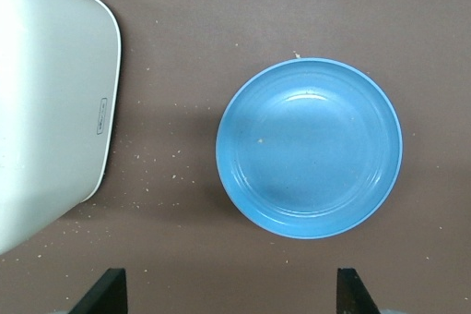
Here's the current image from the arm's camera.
* **camera-to-toaster distance (cm):** 24.3
* **the blue plate distance from lens (cm):** 39.9
* **the blue plate breadth (cm):** 19.8
* **Distance (the blue plate near (x=309, y=143), the toaster near (x=41, y=42)) (cm):** 26.9
